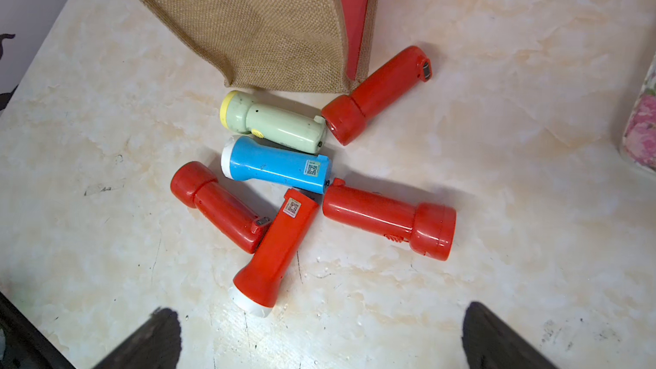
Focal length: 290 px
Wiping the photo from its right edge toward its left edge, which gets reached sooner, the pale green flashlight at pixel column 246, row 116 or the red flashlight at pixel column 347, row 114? The red flashlight
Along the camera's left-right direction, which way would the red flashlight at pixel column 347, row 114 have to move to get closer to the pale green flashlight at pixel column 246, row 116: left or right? Left
